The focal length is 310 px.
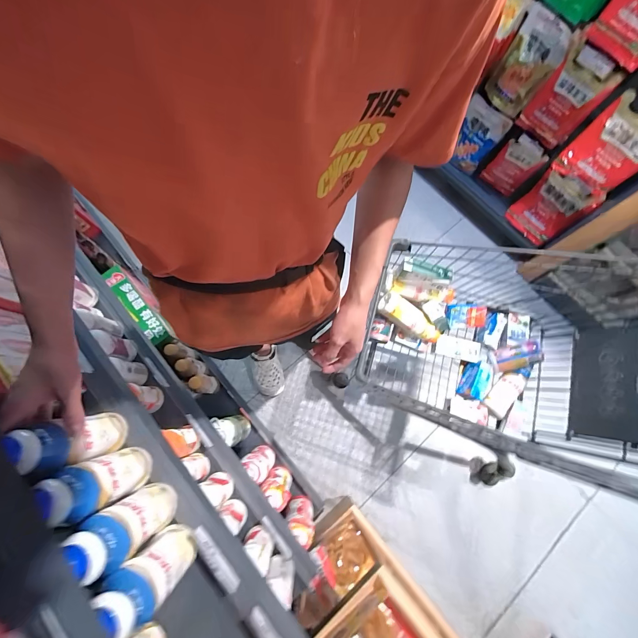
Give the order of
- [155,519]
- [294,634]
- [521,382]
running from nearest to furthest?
[155,519] → [294,634] → [521,382]

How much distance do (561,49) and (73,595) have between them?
5.638 feet

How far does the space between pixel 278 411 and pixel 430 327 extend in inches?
29.89

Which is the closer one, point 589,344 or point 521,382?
point 521,382

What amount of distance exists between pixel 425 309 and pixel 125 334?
829 mm

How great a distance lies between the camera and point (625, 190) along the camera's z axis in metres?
1.055

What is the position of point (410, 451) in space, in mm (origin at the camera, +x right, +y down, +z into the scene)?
(375, 543, 1261)

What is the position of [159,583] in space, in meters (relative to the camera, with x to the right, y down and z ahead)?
(-0.193, 0.320, 0.372)

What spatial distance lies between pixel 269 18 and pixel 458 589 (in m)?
1.662

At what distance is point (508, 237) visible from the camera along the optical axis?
4.959 feet

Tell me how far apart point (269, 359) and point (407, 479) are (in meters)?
0.737

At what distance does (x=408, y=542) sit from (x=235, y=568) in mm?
986

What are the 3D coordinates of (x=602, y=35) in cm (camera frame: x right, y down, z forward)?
(78.7, -78.7, 85.3)

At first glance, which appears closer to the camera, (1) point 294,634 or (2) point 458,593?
(1) point 294,634

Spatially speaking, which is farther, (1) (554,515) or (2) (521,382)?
(1) (554,515)

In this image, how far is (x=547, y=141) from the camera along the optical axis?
3.798 feet

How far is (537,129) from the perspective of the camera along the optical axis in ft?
3.803

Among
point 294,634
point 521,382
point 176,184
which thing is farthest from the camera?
point 521,382

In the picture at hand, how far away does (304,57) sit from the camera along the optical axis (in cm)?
18.4

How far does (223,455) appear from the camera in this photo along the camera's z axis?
76.9 centimetres

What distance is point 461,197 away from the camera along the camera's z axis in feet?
5.333

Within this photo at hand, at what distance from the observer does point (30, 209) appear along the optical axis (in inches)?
13.76

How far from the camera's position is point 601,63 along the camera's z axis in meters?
0.858
